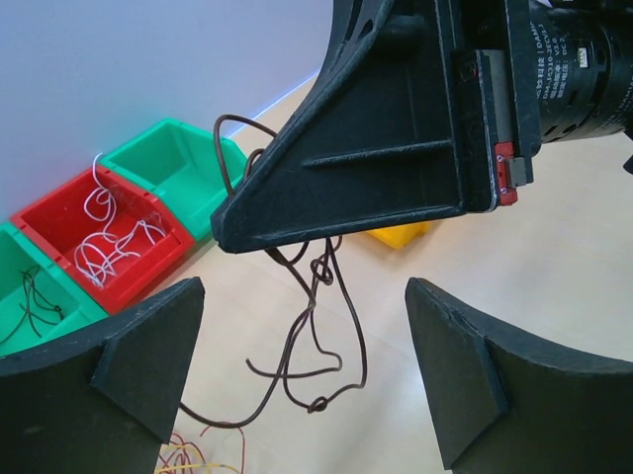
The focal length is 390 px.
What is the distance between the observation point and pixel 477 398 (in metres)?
0.09

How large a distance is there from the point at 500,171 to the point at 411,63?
4.6 centimetres

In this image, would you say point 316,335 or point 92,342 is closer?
point 92,342

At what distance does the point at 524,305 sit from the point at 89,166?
1.767 feet

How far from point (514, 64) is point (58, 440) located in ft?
0.49

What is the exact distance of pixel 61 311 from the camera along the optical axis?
436mm

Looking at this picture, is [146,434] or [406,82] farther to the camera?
[406,82]

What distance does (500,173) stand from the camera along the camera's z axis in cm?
12.1

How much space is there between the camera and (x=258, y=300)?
16.53 inches

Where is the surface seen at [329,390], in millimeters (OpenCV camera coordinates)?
(9, 132, 344)

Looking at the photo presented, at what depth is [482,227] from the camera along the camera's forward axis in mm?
442

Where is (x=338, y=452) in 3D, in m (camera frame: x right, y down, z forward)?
(0.016, 0.170, 0.310)

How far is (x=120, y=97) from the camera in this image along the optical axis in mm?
496

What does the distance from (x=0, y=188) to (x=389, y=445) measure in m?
0.49

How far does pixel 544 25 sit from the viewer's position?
139mm

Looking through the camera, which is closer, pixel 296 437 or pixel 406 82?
pixel 406 82

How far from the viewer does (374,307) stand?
394mm

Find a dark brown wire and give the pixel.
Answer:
[318, 327]
